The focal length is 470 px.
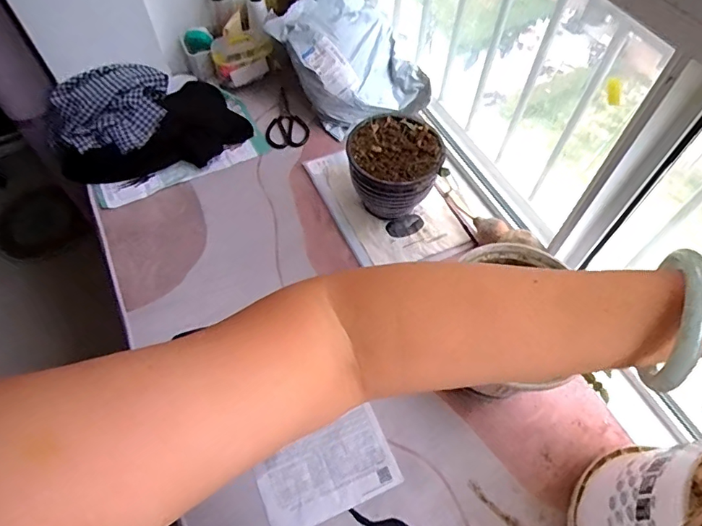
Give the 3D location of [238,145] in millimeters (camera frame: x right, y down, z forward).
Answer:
(-257, -268, 1079)

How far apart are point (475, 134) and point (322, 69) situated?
391 millimetres

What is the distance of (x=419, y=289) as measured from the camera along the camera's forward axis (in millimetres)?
263

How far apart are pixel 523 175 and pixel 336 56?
48.4 cm

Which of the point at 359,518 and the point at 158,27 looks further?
the point at 158,27

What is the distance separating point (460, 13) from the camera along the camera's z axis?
0.993 m

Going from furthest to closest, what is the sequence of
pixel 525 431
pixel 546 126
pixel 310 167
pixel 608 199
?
pixel 310 167, pixel 546 126, pixel 525 431, pixel 608 199

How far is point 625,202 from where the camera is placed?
2.249 feet

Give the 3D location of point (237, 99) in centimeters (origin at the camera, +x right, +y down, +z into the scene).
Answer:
(-27.5, -39.7, 114.5)

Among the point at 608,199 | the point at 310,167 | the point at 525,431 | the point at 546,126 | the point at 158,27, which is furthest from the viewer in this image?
the point at 158,27

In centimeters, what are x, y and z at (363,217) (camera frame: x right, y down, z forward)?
(2.5, -9.3, 97.5)

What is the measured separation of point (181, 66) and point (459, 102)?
2.205ft

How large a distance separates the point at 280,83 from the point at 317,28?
22.2 cm

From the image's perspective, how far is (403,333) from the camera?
0.860 ft

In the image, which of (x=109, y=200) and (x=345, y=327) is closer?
(x=345, y=327)

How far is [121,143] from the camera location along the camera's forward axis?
1027 mm

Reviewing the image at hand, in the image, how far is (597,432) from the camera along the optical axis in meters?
0.775

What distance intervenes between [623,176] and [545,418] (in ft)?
1.338

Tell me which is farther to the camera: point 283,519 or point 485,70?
point 485,70

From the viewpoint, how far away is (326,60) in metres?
1.024

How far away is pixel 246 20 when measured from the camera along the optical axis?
3.697 feet

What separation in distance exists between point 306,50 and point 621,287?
94.3 centimetres

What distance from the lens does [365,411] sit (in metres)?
0.780
